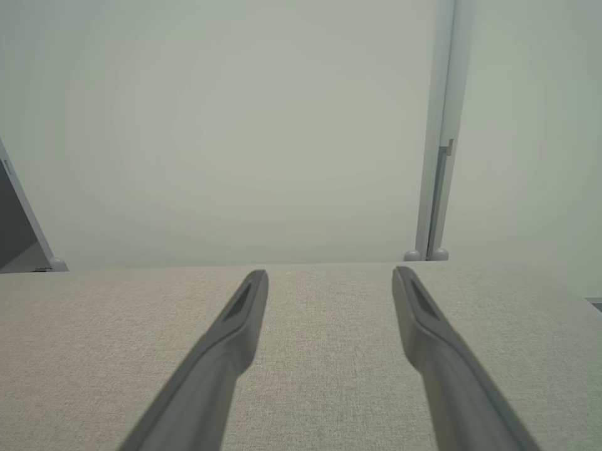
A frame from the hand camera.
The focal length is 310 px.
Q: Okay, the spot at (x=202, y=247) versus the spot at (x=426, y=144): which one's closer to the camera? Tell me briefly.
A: The spot at (x=426, y=144) is nearer the lens.
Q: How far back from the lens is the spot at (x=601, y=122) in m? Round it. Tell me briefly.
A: Looks like 0.56m.
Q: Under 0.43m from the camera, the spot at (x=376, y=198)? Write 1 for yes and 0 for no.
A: 0
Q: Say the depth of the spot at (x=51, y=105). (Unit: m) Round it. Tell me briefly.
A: The depth is 0.69m.
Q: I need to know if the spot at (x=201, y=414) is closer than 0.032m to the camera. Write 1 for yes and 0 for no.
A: 0
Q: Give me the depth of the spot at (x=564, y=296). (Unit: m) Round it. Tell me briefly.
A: Estimated at 0.34m.
